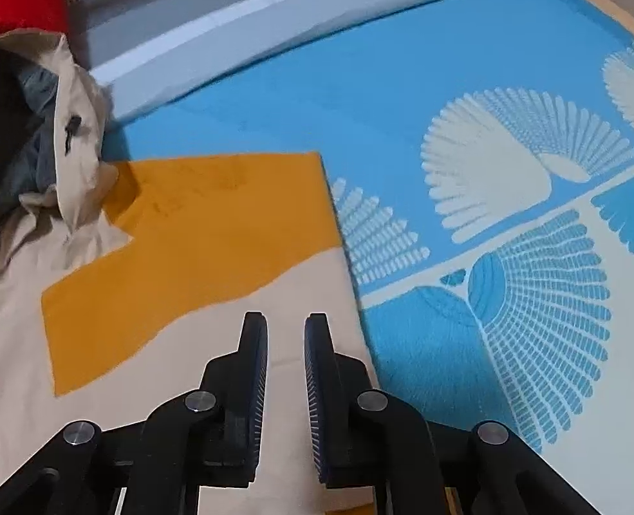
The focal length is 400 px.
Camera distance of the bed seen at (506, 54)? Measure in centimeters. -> 41.4 centimeters, roughly.
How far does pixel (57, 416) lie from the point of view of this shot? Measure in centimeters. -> Roughly 24.0 centimeters from the viewpoint.
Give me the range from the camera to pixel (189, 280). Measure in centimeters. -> Roughly 27.5 centimeters from the viewpoint.
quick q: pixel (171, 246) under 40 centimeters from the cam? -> yes
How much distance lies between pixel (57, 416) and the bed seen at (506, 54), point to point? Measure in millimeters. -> 604 millimeters
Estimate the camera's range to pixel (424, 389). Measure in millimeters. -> It's 247 millimeters away.
